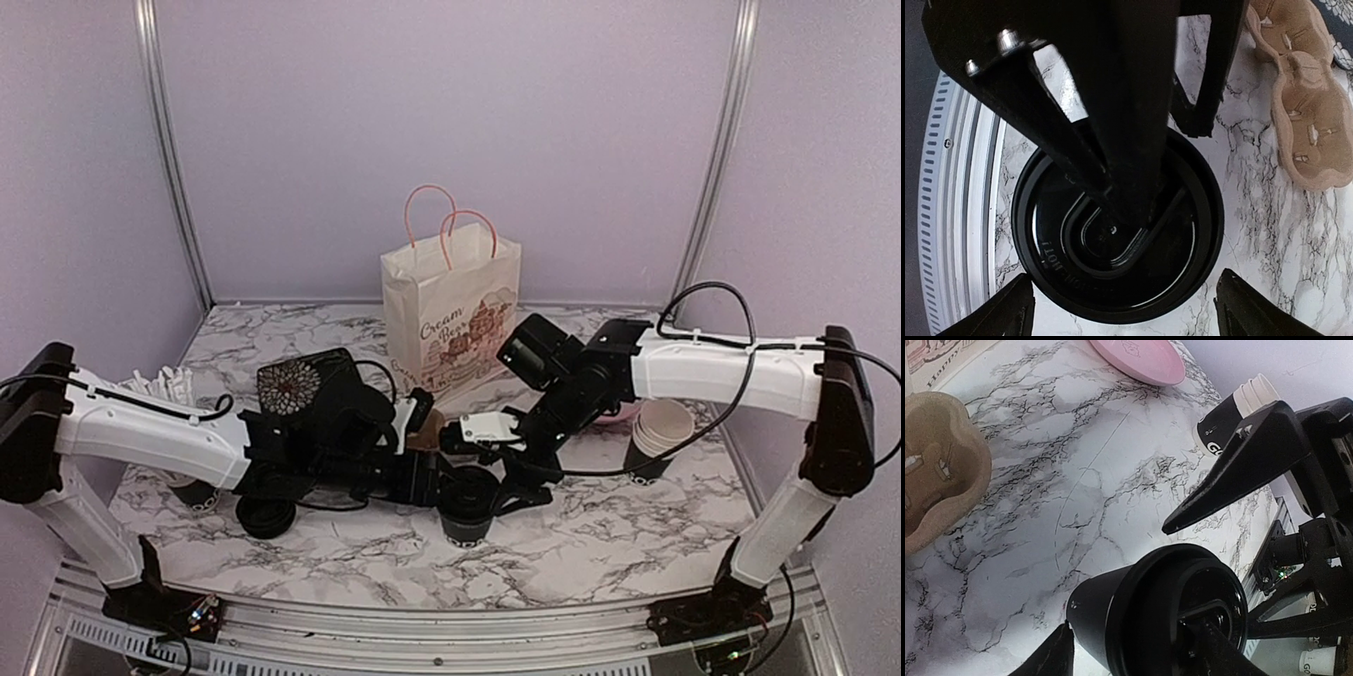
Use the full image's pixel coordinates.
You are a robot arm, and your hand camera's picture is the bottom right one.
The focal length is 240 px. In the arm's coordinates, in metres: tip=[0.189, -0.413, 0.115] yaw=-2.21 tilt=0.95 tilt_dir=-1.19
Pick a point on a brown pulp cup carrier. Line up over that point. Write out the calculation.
Brown pulp cup carrier: at (936, 466)
Where the gripper would land: (1135, 636)
Offset right in the image ≈ -0.119 m
Offset up in the image ≈ 0.102 m
Image right, in the arm's axes = (cos(yaw), sin(yaw)) = (cos(-2.21), sin(-2.21)) = (-0.597, -0.803)
Image up, in the arm's axes = (-sin(yaw), cos(yaw)) = (0.803, -0.597)
Move = offset right * image right + offset up * image up = -0.119 * (-0.597, -0.803) + 0.102 * (0.803, -0.597) = (0.153, 0.035) m
Target = tip + move = (0.189, -0.413) + (0.153, 0.035) = (0.342, -0.378) m
Distance to move = sqrt(0.153^2 + 0.035^2) = 0.157 m
Lined up to begin with (within 0.02 m)? 0.157 >= 0.02, so no
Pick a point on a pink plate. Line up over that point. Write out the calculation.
Pink plate: at (1140, 361)
Where the gripper would land: (1135, 636)
Offset right in the image ≈ 0.083 m
Offset up in the image ≈ 0.362 m
Image right, in the arm's axes = (cos(yaw), sin(yaw)) = (cos(-2.21), sin(-2.21)) = (-0.597, -0.803)
Image up, in the arm's axes = (-sin(yaw), cos(yaw)) = (0.803, -0.597)
Move = offset right * image right + offset up * image up = 0.083 * (-0.597, -0.803) + 0.362 * (0.803, -0.597) = (0.241, -0.283) m
Target = tip + move = (0.189, -0.413) + (0.241, -0.283) = (0.430, -0.696) m
Distance to move = sqrt(0.241^2 + (-0.283)^2) = 0.372 m
Lined up to begin with (within 0.02 m)? 0.372 >= 0.02, so no
